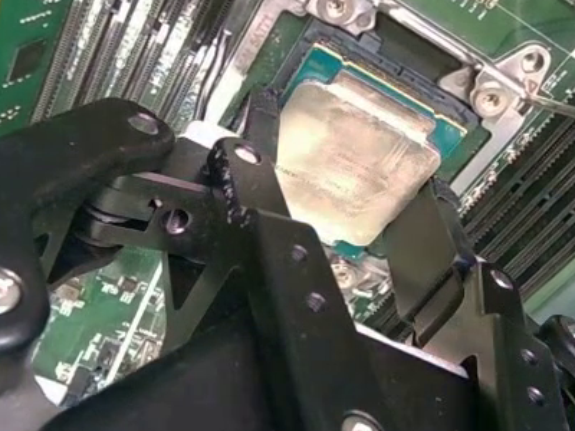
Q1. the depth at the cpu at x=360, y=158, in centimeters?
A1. The camera is 14.5 centimeters from the cpu at x=360, y=158.

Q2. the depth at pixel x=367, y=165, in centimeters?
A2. The camera is 14.6 centimeters from pixel x=367, y=165.

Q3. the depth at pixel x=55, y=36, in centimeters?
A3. The camera is 13.6 centimeters from pixel x=55, y=36.

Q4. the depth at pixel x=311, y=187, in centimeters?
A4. The camera is 15.1 centimeters from pixel x=311, y=187.

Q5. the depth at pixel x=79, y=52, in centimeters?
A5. The camera is 14.2 centimeters from pixel x=79, y=52.

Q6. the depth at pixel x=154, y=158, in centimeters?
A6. The camera is 10.3 centimeters from pixel x=154, y=158.

